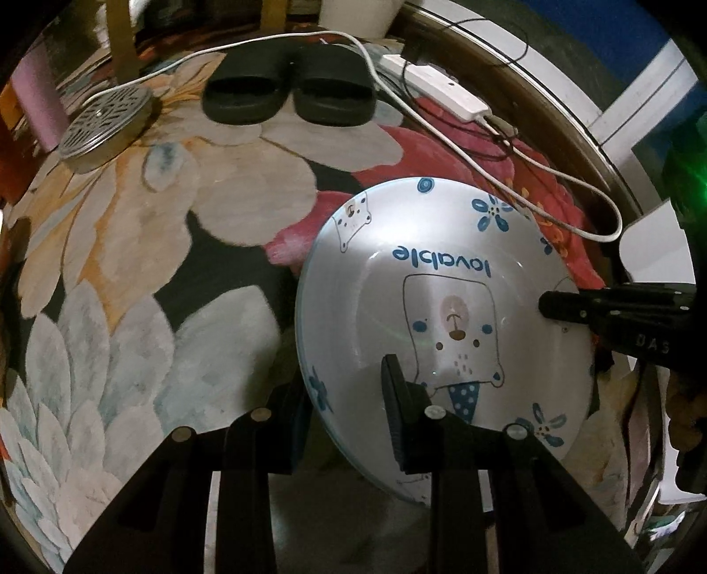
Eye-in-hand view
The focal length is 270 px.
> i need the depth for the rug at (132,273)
approx. 0.16 m
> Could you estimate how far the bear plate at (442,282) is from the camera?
approx. 0.16 m
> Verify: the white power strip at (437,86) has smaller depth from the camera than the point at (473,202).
no
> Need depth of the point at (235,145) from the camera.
approx. 0.21 m
